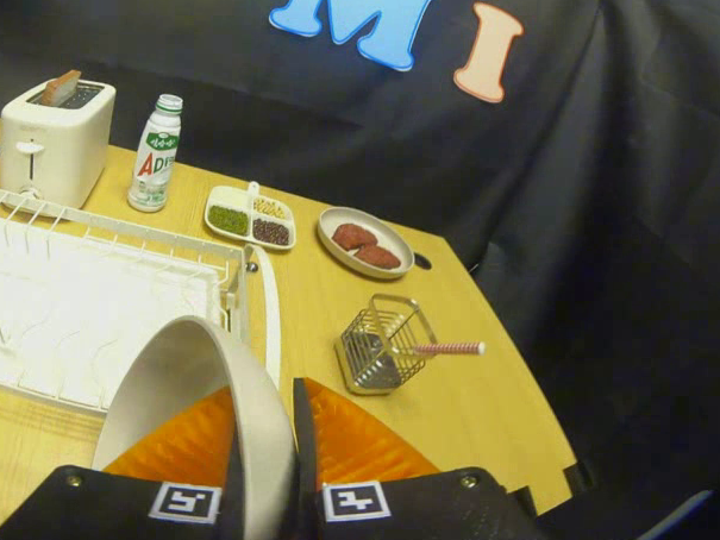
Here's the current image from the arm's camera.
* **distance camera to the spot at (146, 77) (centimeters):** 60
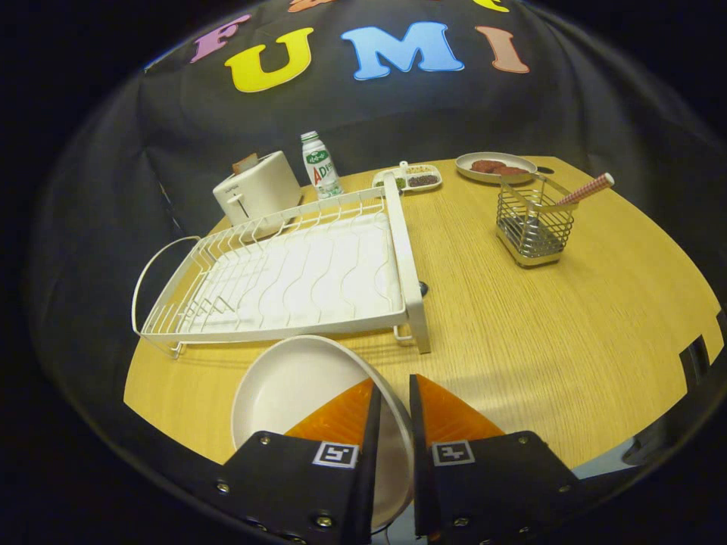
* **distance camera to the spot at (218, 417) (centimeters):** 21
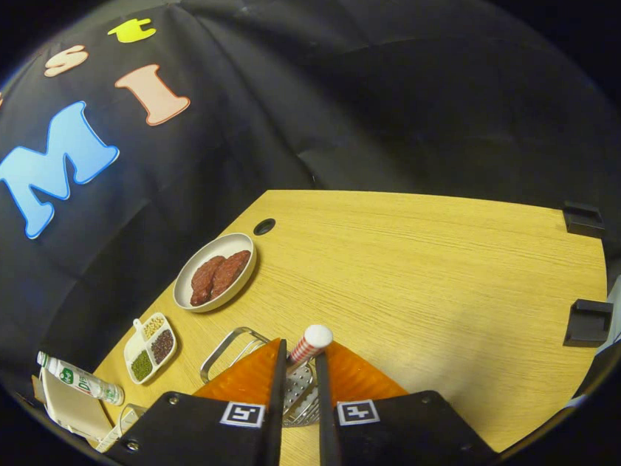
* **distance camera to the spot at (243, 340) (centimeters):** 30
